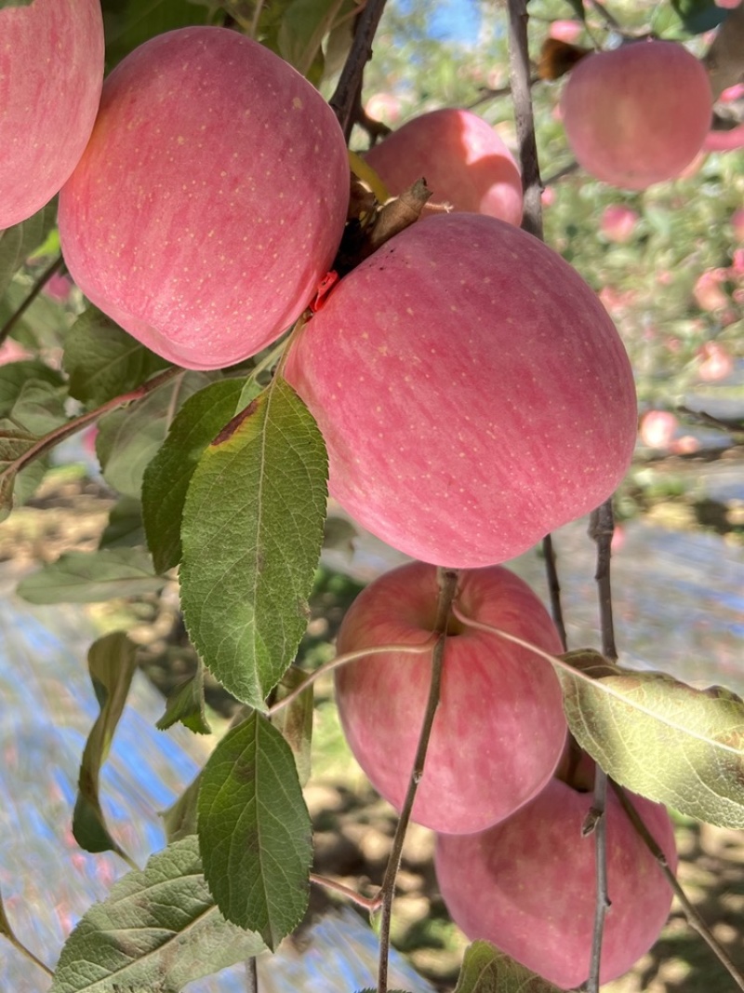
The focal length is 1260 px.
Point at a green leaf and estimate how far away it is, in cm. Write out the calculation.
Location: (255, 542)
Edge pixels: (237, 696), (276, 381)
Apparent size = sqrt((276 - 237)**2 + (696 - 381)**2) = 317 px
Real size ~ 7.6 cm
Distance = focal length * real size / apparent size = 1260 * 7.6 / 317 = 30.2 cm
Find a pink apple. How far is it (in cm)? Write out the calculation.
Location: (466, 392)
Edge pixels: (395, 237), (538, 538)
Apparent size = sqrt((538 - 395)**2 + (538 - 237)**2) = 333 px
Real size ~ 8.4 cm
Distance = focal length * real size / apparent size = 1260 * 8.4 / 333 = 31.8 cm
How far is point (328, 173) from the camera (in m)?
0.31
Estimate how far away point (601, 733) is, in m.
0.36
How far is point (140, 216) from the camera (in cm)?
30.0
